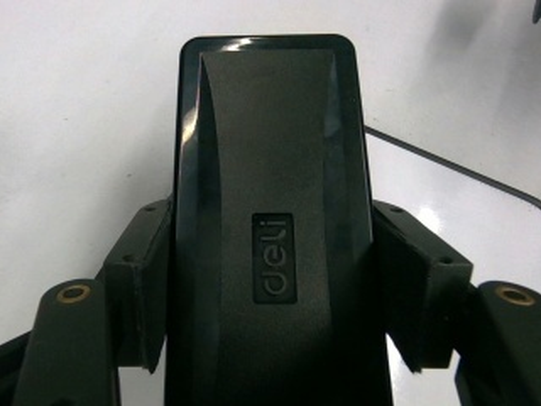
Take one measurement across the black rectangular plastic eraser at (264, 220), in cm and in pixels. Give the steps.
Actual size ≈ 4.3 cm
Edges: (174, 220), (369, 220)
Size in the image = 369 − 174 = 195 px
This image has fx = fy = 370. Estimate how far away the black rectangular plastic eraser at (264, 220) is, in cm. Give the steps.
Depth = focal length × actual size ÷ size in the image = 370 × 4.3 ÷ 195 = 8.2 cm
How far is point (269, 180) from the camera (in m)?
0.083
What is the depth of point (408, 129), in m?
0.182
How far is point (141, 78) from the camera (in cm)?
18.8
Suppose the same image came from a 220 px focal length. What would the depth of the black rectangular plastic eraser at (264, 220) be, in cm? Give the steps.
Depth = focal length × actual size ÷ size in the image = 220 × 4.3 ÷ 195 = 4.9 cm
